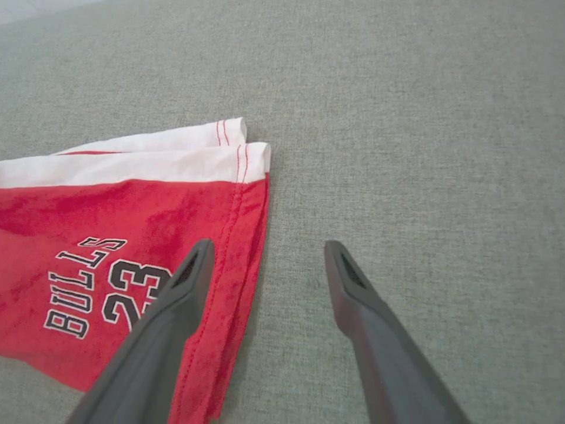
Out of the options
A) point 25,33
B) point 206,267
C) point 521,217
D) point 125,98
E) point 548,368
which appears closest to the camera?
point 206,267

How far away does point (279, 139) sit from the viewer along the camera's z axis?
0.609 feet

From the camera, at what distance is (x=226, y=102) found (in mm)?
204

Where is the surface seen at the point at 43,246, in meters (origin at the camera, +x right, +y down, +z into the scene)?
(-0.132, 0.019, 0.153)

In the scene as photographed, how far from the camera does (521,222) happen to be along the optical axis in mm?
150

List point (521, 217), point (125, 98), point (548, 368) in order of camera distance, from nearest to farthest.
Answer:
1. point (548, 368)
2. point (521, 217)
3. point (125, 98)

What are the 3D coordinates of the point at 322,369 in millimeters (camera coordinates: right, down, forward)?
(19, 74, 138)

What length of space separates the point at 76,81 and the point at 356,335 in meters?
0.30

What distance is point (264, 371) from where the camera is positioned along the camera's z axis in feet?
0.47

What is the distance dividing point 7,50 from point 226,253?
37.5cm

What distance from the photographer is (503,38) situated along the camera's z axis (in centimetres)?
20.5

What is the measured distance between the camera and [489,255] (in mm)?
146

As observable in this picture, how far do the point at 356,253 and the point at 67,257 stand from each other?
152 millimetres

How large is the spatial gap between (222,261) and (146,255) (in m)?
0.04

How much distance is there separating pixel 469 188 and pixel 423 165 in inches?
1.03

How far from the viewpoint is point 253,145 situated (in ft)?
0.54

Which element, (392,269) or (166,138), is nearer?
(392,269)

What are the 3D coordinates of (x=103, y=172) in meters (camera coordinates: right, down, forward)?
(-0.109, -0.024, 0.171)

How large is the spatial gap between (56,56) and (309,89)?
0.26 metres

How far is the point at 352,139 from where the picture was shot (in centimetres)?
17.9

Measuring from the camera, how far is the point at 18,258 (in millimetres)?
151

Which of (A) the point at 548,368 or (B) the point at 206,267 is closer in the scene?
(B) the point at 206,267
